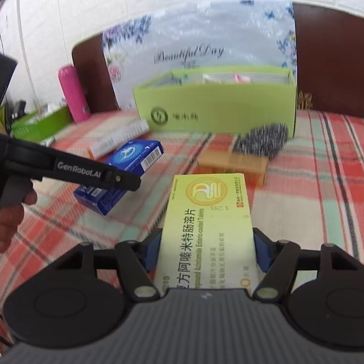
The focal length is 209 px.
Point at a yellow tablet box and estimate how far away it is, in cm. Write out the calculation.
Pixel: (207, 224)
Edge pixels: (162, 234), (252, 232)
Span in pixels = √((252 - 162)² + (234 - 232)²) = 90 px
Physical span ≈ 5.8 cm
Distance from the camera = focal length · physical span / span in pixels = 209 · 5.8 / 90 = 13.5 cm
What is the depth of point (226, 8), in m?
0.318
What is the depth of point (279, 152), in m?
0.286
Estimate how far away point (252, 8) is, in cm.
30.3
